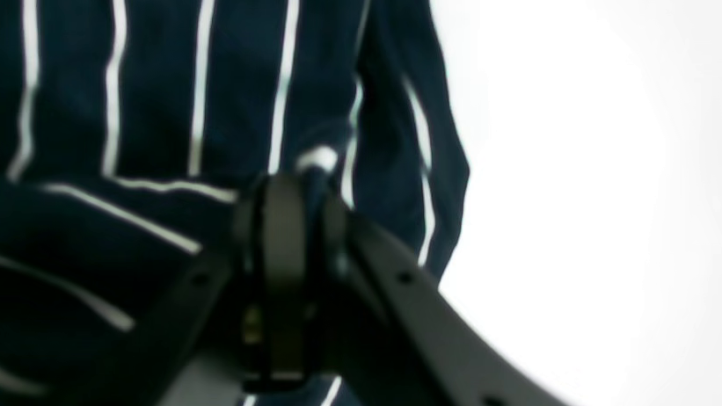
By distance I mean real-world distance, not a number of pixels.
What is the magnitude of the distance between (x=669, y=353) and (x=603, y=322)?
0.129 ft

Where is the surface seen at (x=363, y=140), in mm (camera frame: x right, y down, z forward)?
(0, -19, 154)

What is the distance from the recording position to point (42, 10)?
121mm

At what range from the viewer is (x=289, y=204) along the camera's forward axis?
100 millimetres

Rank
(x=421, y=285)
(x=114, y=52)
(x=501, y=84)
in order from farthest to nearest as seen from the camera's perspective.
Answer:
(x=501, y=84), (x=114, y=52), (x=421, y=285)

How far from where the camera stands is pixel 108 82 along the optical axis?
0.13m

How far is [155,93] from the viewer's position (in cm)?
13.2

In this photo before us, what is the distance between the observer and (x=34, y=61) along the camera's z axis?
121 millimetres

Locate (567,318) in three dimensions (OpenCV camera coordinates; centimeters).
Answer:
(8.3, 4.7, 20.4)

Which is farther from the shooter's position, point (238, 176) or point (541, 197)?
point (541, 197)

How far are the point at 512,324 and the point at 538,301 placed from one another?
0.046ft

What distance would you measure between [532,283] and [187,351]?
0.16 m

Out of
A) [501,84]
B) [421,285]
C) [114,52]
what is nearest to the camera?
[421,285]

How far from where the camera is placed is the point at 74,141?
0.416ft

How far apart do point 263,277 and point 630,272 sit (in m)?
0.17

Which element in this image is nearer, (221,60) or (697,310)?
(221,60)

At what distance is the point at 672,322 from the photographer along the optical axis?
22.0cm

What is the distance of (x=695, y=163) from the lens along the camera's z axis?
0.21 meters

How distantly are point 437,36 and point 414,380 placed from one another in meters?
0.13

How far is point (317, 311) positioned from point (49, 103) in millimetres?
93

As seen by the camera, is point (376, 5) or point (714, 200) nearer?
point (376, 5)

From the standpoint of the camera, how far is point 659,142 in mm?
206

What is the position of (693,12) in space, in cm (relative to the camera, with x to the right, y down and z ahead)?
(12.5, -7.2, 20.3)
